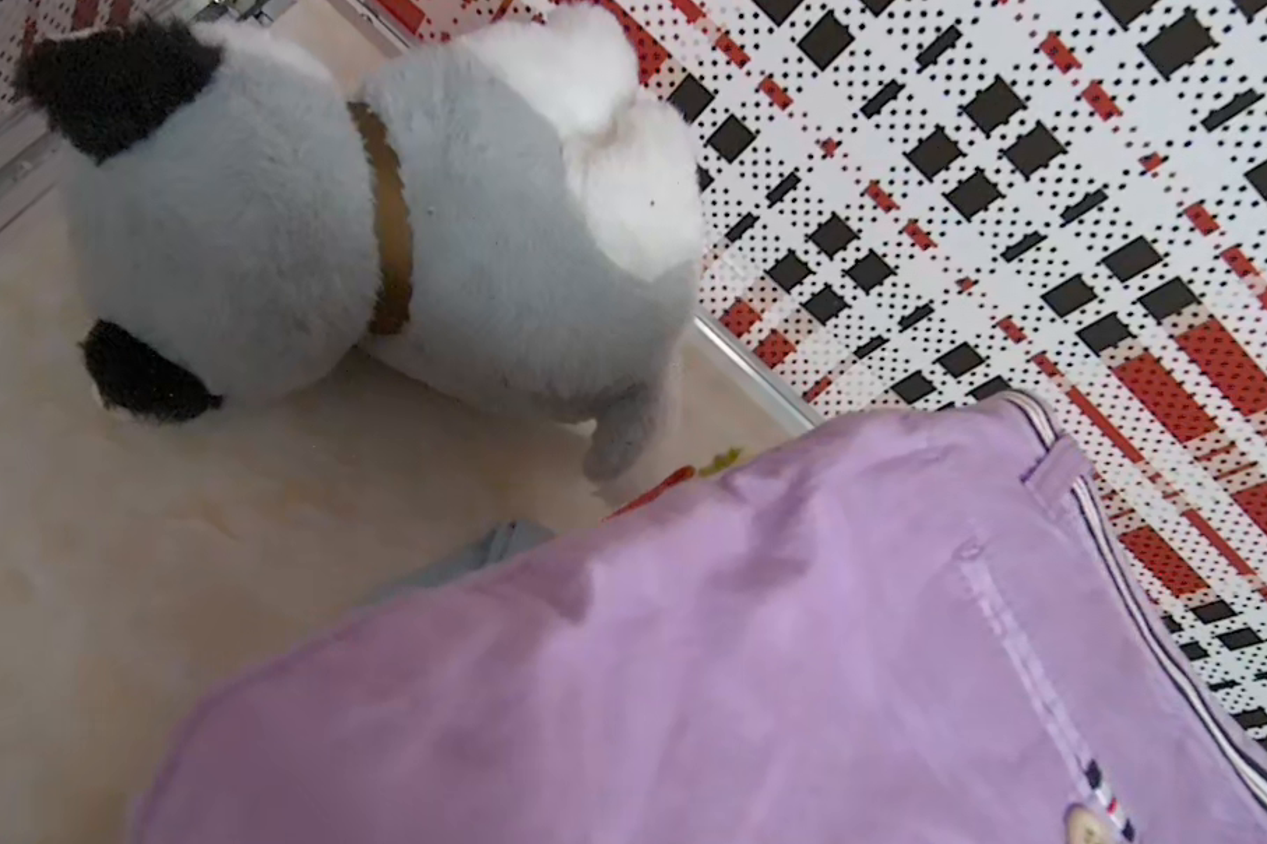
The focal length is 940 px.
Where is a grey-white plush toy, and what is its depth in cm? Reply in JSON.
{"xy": [373, 234], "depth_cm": 32.7}
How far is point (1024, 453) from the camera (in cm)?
25.9
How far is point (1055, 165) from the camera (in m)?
0.469
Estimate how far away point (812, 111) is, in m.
0.490
